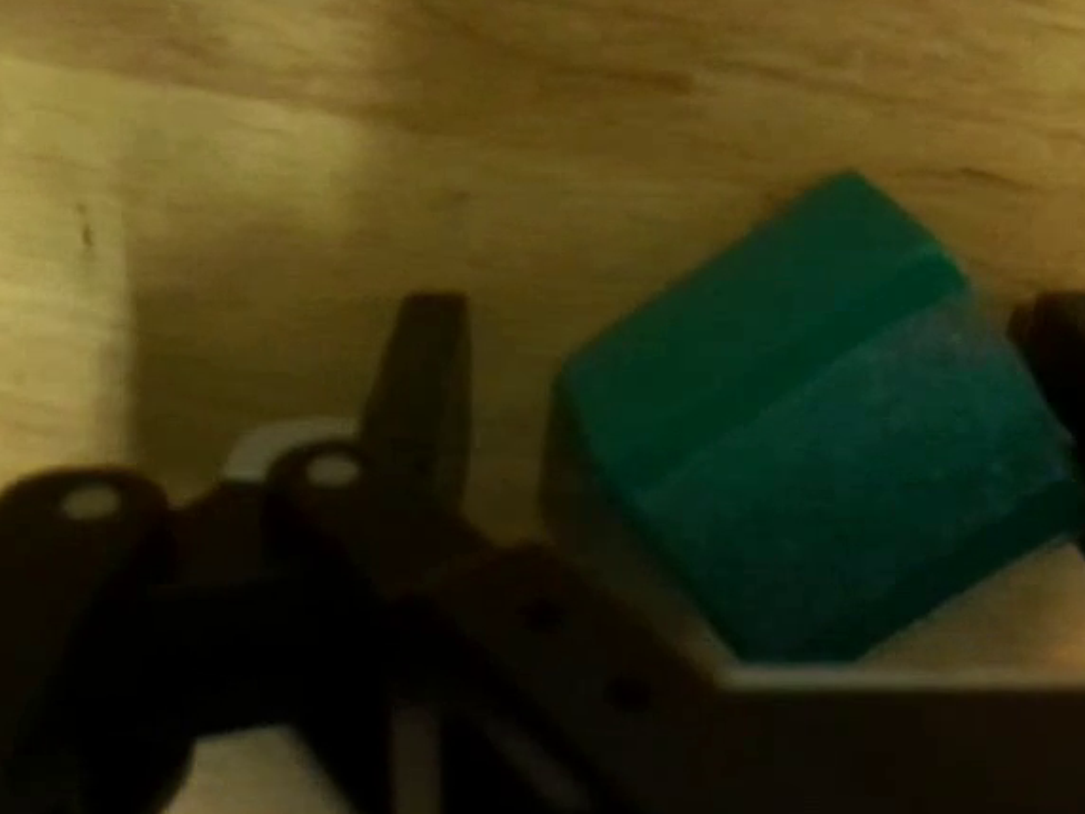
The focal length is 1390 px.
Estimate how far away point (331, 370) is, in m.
0.165
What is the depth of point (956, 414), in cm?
13.8
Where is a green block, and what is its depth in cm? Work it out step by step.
Location: (835, 450)
Endpoints: (680, 279), (916, 621)
Apparent span = sqrt((916 - 680)**2 + (621 - 279)**2) = 416 px
Physical span ~ 4.4 cm
Distance = focal length * physical span / apparent span = 1390 * 4.4 / 416 = 14.7 cm
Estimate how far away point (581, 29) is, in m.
0.155
